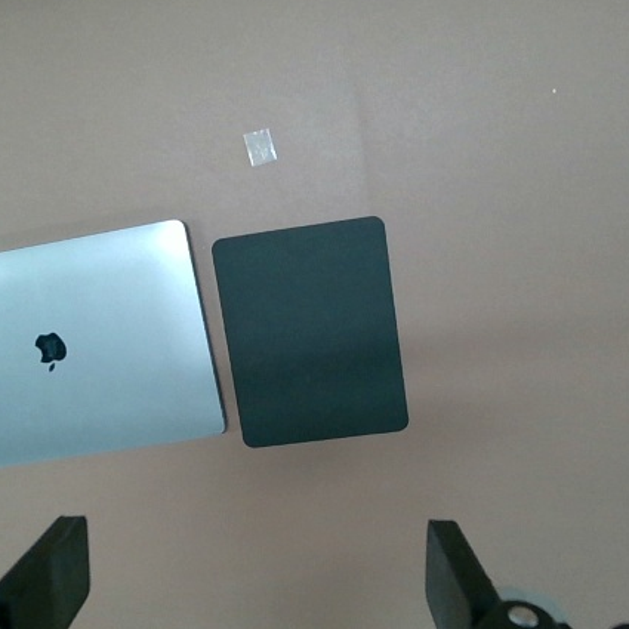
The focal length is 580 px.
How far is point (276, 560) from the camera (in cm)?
58.8
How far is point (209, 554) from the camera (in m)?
0.592
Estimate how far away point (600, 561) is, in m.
0.564
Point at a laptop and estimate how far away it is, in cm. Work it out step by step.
Pixel: (55, 350)
Opposite edges: (36, 245), (76, 455)
Size in the image = √((76 − 36)² + (455 − 245)²) = 214 px
True size ≈ 21.1 cm
Distance from the camera = focal length × true size ÷ size in the image = 580 × 21.1 ÷ 214 = 57.2 cm
